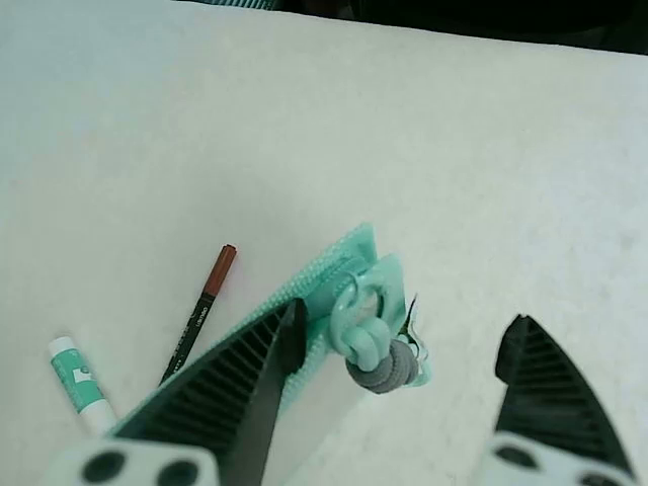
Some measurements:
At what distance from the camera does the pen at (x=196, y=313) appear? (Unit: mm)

327 mm

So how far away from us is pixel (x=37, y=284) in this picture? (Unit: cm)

36.7 cm

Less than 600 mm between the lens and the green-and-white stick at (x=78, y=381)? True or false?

true

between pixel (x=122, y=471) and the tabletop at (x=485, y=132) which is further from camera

the tabletop at (x=485, y=132)

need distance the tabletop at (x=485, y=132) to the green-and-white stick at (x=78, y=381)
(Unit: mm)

340 mm

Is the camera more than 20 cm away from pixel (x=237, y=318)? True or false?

true

